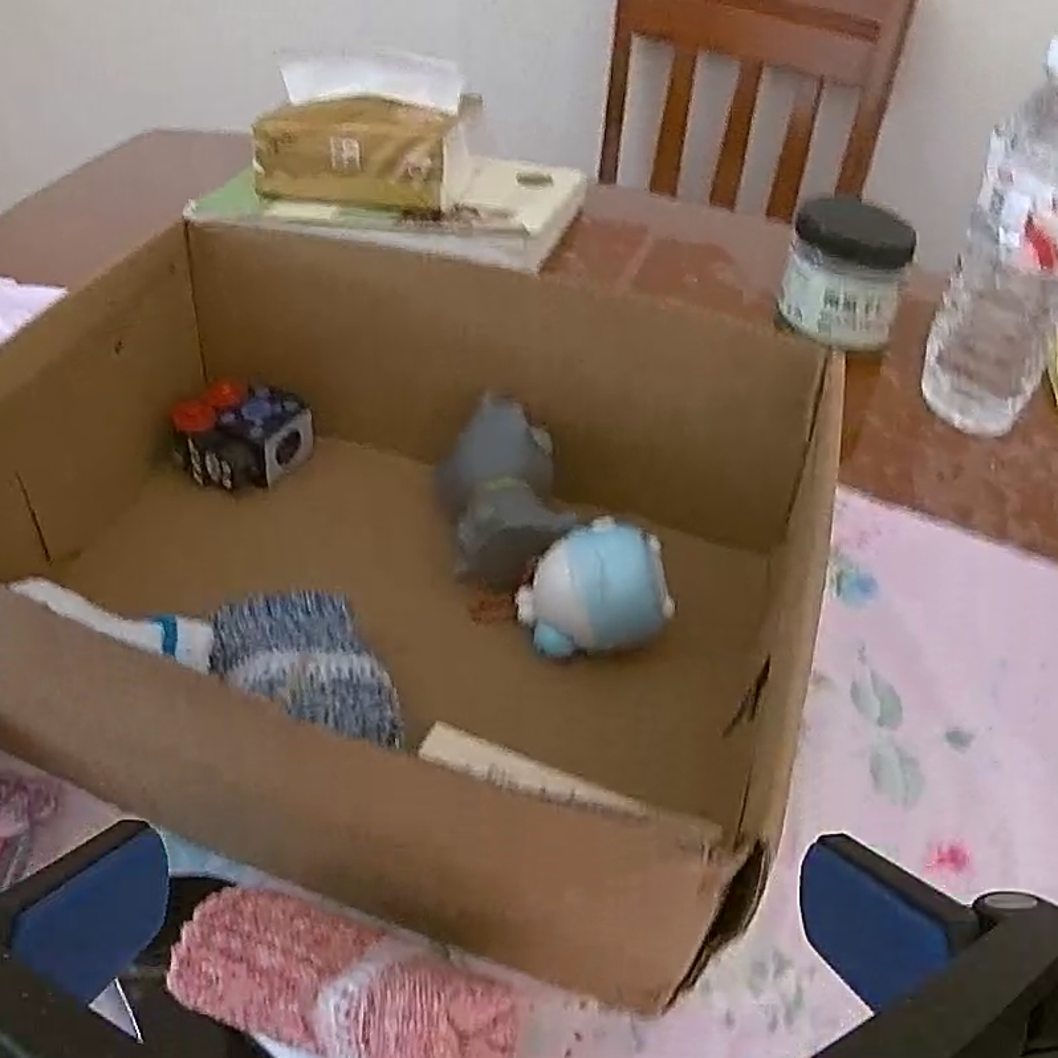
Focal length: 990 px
Were both items moved onto the same ray from the camera without changing their distances, which would be the occluded one, the pink knitted roll or the grey toy seen at (x=495, y=473)?
the grey toy
From the camera's spot, on which side of the pink knitted roll should I tell someone to look for the blue toy seen at (x=598, y=593), right or left?
right
If this photo were rotated 90 degrees clockwise, would the pink knitted roll end up nearer the bottom or top?
top
